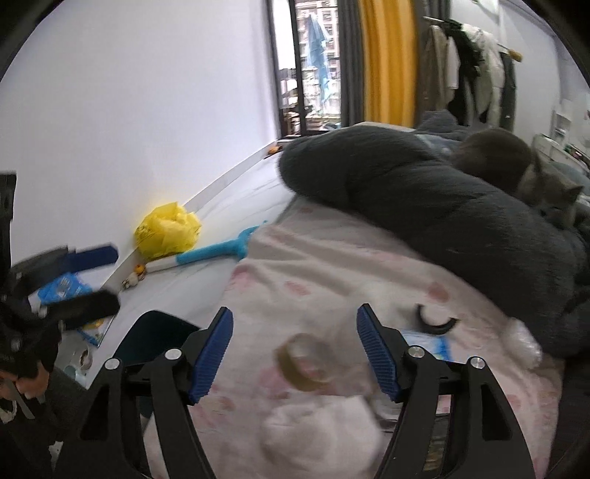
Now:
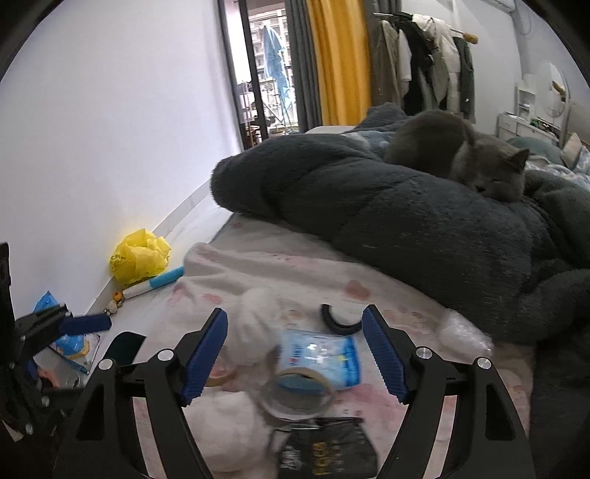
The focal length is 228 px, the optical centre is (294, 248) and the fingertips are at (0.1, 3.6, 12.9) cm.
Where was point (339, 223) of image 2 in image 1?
[424, 223]
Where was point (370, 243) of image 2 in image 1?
[455, 248]
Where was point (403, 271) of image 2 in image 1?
[479, 278]
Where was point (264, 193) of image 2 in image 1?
[347, 181]
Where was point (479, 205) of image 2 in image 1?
[544, 228]
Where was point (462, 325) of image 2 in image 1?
[524, 333]
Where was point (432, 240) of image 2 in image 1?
[510, 253]
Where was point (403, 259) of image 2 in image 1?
[482, 268]
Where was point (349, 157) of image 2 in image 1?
[432, 160]
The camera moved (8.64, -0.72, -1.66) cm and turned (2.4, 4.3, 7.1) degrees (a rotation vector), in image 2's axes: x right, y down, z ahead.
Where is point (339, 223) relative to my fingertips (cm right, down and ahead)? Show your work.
Same point in image 1: (424, 223)
Lens distortion: too large to triangulate
Estimated depth ≈ 29.4 cm
Right of the camera = (x − centre x) × depth ÷ focal length = (339 − 294) × 29.4 ÷ 228 = 5.8 cm
Down from the camera = (y − centre y) × depth ÷ focal length = (223 − 248) × 29.4 ÷ 228 = -3.2 cm
Offset = (right, down, depth) − fingertips = (5.8, -3.2, 29.4) − (0.1, 3.6, 12.9) = (5.7, -6.8, 16.5) cm
Would the fingertips close on that exact spot? no
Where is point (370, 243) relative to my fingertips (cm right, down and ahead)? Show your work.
Same point in image 1: (455, 248)
Lens distortion: too large to triangulate
Estimated depth ≈ 25.8 cm
Right of the camera ≈ 9.0 cm
Down from the camera ≈ -0.6 cm
Offset = (right, down, depth) − fingertips = (9.0, -0.6, 25.8) − (0.1, 3.6, 12.9) = (8.9, -4.2, 12.9) cm
Would the fingertips close on that exact spot? no
